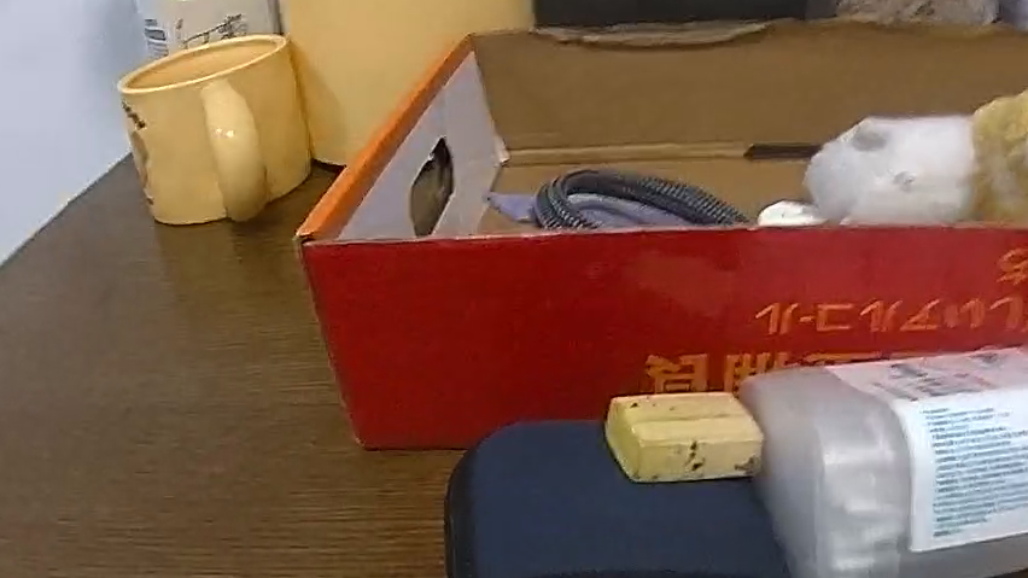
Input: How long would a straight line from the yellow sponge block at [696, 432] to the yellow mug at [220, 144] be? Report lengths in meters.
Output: approx 0.284 meters
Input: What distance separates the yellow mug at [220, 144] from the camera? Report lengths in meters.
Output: Approximately 0.377 meters.
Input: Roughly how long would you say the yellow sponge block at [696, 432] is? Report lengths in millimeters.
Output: I'd guess 35 millimeters.
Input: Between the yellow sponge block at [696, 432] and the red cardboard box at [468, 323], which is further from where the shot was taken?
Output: Probably the red cardboard box.
